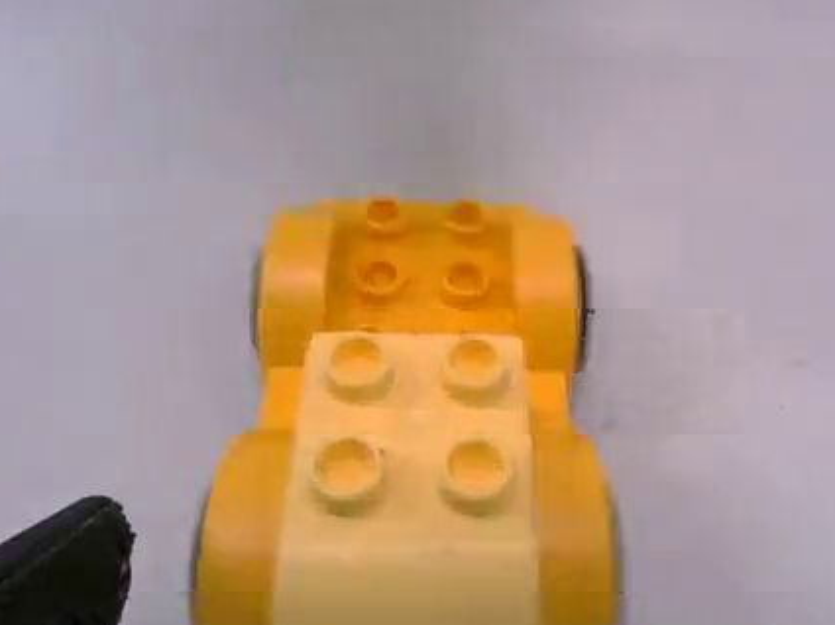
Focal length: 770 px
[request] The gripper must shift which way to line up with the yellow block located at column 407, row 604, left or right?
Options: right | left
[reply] left
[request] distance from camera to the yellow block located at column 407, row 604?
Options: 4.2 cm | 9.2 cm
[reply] 9.2 cm
